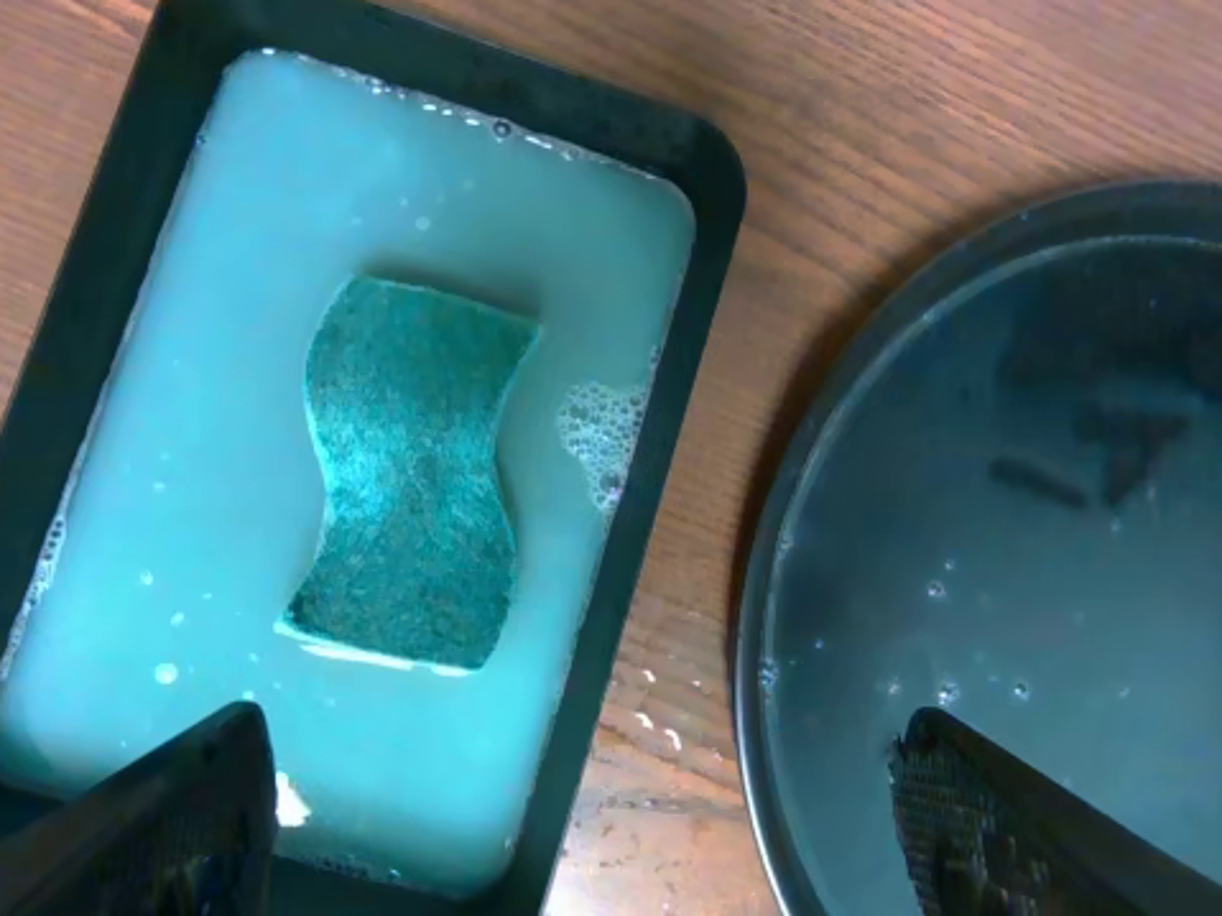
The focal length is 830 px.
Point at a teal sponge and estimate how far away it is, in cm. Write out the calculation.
Position in the image: (414, 470)
Edges: (394, 654), (424, 290)
Apparent span = √((424 − 394)² + (654 − 290)²) = 365 px
True span ≈ 11.1 cm
Distance from the camera = focal length × true span / apparent span = 830 × 11.1 / 365 = 25.2 cm
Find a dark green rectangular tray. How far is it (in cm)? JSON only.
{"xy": [72, 332], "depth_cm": 24.5}
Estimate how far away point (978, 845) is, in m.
0.077
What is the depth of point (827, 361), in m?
0.308
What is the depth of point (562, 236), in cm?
29.0
